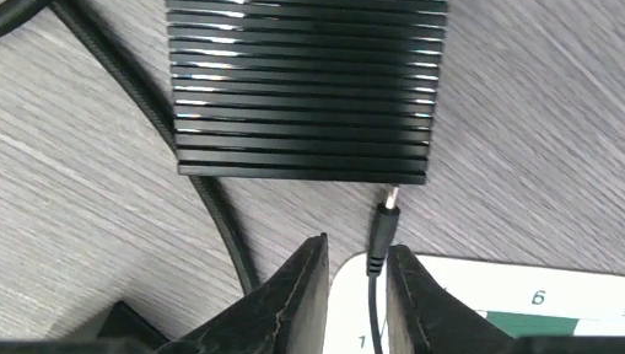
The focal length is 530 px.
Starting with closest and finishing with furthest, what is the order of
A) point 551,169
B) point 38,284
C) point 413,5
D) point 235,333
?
point 235,333, point 413,5, point 551,169, point 38,284

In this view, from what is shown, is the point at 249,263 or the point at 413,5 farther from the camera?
the point at 249,263

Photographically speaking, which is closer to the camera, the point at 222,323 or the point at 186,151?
the point at 222,323

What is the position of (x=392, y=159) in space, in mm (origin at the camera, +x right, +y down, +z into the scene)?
(21, -5, 138)

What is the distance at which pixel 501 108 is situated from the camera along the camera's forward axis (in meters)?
0.16

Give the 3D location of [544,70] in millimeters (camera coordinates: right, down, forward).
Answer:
(70, -32, 155)

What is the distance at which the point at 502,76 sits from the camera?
156mm

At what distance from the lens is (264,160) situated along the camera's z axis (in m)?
0.14

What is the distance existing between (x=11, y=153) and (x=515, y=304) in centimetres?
17.6

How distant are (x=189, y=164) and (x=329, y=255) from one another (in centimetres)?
6.5

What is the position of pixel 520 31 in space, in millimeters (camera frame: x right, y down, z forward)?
(60, -42, 150)

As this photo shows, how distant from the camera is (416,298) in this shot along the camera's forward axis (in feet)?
0.32

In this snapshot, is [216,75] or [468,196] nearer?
[216,75]

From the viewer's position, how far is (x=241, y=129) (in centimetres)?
13.5

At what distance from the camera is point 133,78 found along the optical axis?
0.504ft

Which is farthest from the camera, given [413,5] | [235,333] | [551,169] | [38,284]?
[38,284]

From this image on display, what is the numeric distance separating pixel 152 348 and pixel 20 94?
0.307ft

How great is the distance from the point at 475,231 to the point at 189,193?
96 mm

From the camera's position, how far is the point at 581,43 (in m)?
0.15

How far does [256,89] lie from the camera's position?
0.433 feet

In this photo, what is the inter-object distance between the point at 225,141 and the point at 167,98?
0.115 ft

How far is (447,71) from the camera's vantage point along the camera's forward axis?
0.16m
